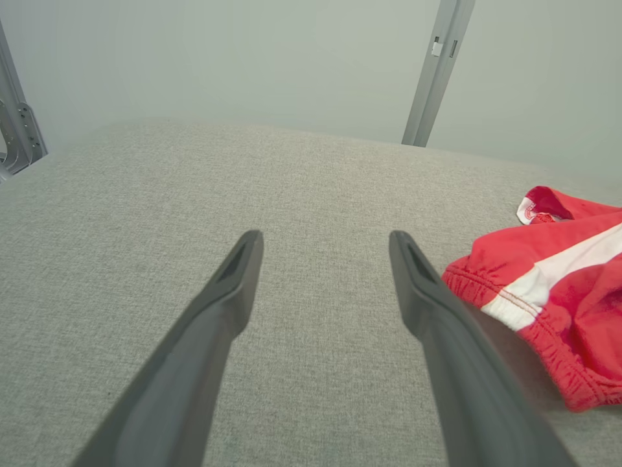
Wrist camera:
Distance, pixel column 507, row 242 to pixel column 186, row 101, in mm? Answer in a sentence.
A straight line from pixel column 507, row 242 to pixel column 186, row 101 would be 794 mm long.
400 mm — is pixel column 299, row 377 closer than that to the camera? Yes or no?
Yes.
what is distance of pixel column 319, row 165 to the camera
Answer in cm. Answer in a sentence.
The z-distance from the camera to pixel column 319, row 165 is 37.5 cm.
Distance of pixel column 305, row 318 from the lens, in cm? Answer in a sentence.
Relative to the camera, pixel column 305, row 318 sits at a depth of 21.4 cm.
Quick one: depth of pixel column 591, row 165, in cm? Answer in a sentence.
From where the picture was taken, pixel column 591, row 165 is about 79.9 cm away.
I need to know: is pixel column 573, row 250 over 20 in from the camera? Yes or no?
No.
